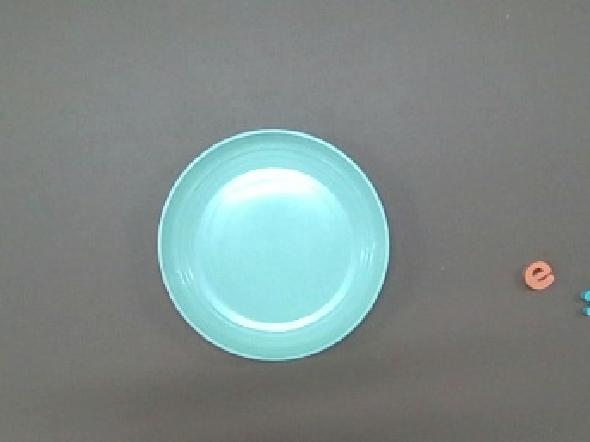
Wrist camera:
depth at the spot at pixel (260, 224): 23.2 in
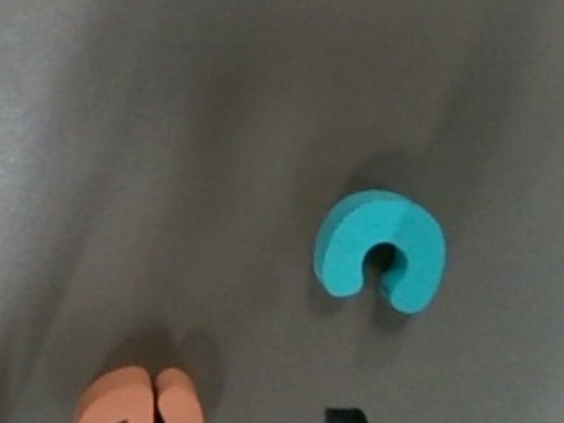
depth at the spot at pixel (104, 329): 6.2 in
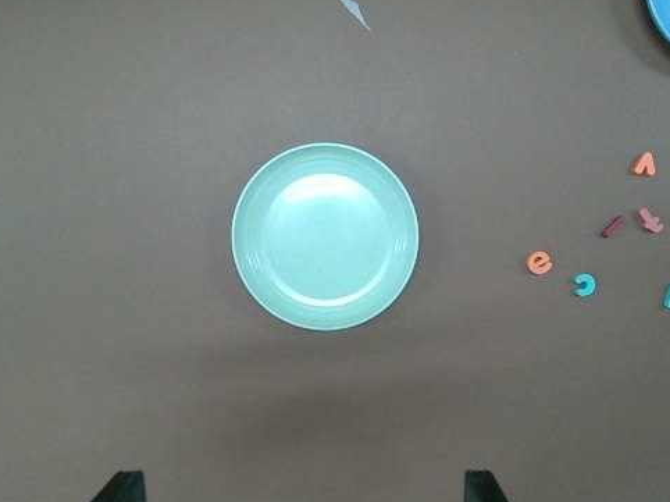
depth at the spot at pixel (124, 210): 23.2 in
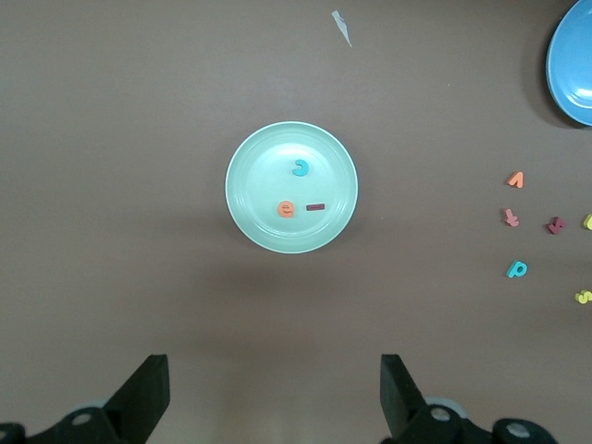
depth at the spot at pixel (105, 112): 20.6 in
